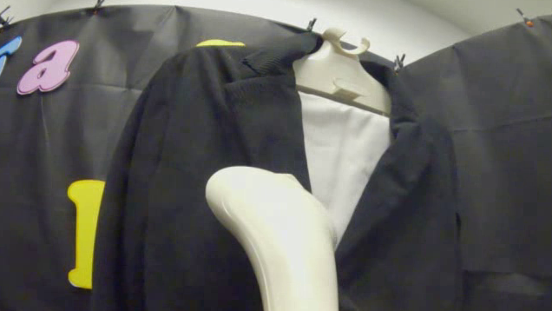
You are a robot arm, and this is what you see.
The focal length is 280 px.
The spot at (537, 253) vs the spot at (384, 267): is the first one farther from the camera? -> yes
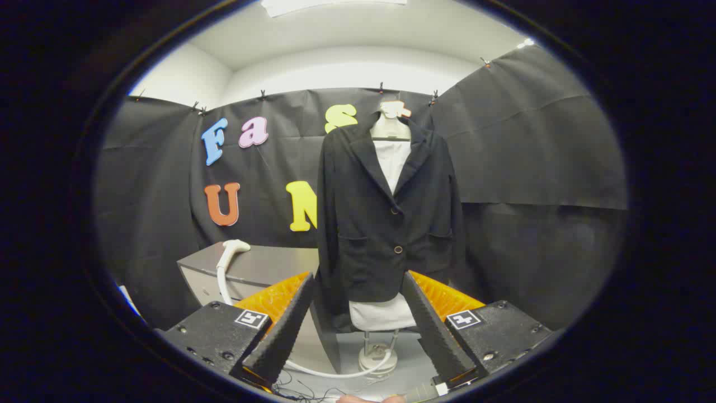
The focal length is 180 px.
The spot at (328, 263) vs the spot at (236, 123): is the first one farther from the camera? -> no
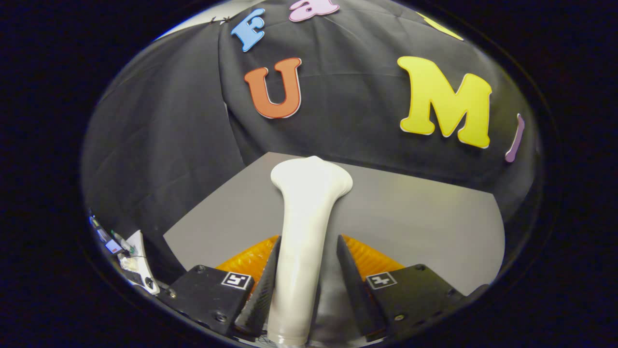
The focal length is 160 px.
The spot at (273, 164) vs the spot at (279, 215): is the first one farther from the camera? -> yes
